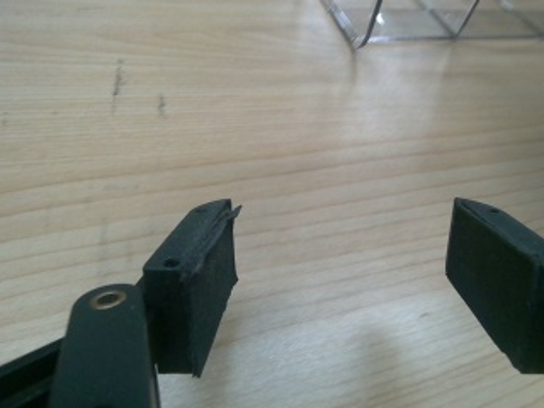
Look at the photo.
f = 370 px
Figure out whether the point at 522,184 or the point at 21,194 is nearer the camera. Between the point at 522,184 and the point at 21,194, the nearer to the camera turns out to be the point at 21,194.
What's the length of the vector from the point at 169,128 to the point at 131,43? The Euclidean distance from the point at 169,128 to the point at 131,43 measures 7.2 centimetres.
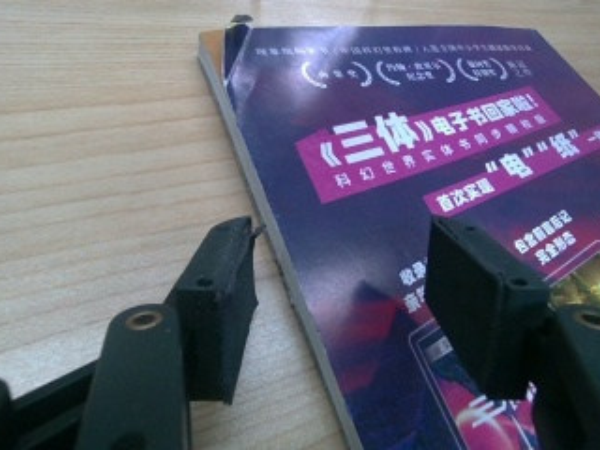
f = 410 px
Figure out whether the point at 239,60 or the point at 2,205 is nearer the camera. Between the point at 239,60 and the point at 2,205, the nearer to the camera turns out to be the point at 2,205.
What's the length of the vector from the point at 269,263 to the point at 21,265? The Euclidean distance from the point at 269,263 to the point at 21,265 measures 6.5 centimetres.
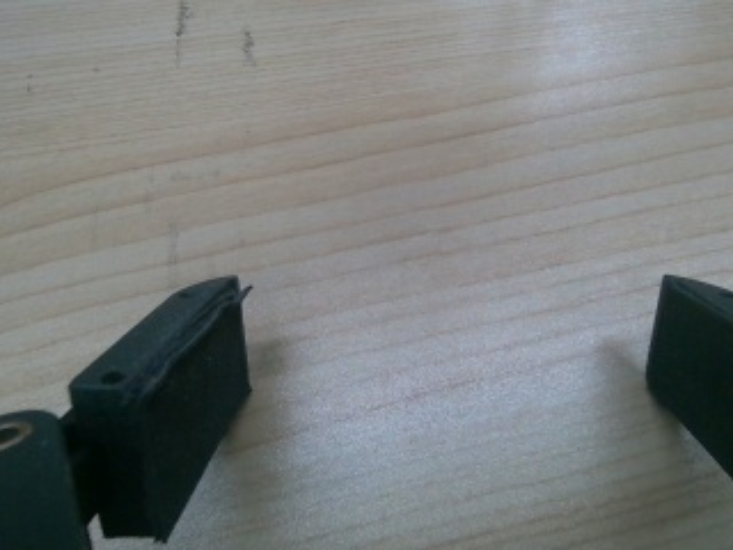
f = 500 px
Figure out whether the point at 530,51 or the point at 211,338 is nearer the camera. Between the point at 530,51 and the point at 211,338, the nearer to the camera turns out to be the point at 211,338.
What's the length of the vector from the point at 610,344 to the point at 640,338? The Euclidean distance from the point at 610,344 to the point at 640,338 measures 0.7 centimetres.
